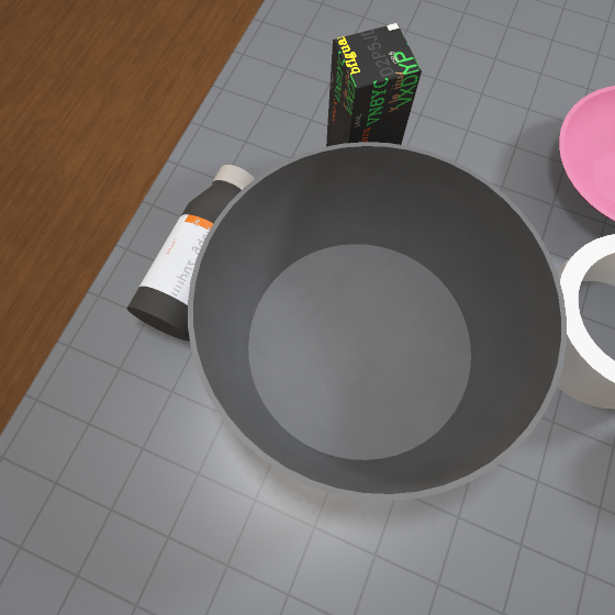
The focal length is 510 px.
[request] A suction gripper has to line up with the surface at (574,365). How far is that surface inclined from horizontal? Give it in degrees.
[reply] 90°
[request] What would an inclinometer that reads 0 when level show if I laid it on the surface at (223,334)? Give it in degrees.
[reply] 74°
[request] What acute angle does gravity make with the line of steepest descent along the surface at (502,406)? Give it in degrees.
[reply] 12°
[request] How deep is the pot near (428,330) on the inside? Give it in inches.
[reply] 3.3in
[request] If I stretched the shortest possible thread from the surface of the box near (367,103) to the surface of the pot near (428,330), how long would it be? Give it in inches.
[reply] 0.7in
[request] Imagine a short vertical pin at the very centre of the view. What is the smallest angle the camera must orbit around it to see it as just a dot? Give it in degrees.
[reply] 19°
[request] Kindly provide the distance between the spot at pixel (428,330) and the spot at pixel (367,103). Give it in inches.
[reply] 5.7in
